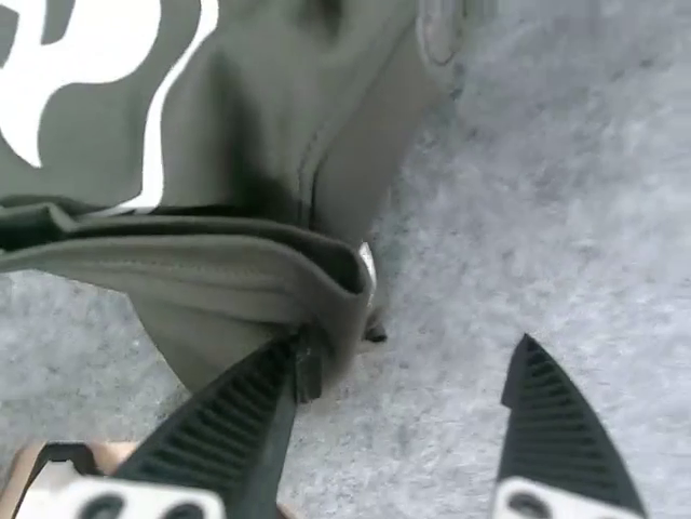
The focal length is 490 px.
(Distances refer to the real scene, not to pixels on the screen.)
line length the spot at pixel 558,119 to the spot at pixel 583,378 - 103 mm
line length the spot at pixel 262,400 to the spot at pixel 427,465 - 130 mm
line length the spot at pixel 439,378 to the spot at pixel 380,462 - 46 mm
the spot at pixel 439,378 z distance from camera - 192 mm
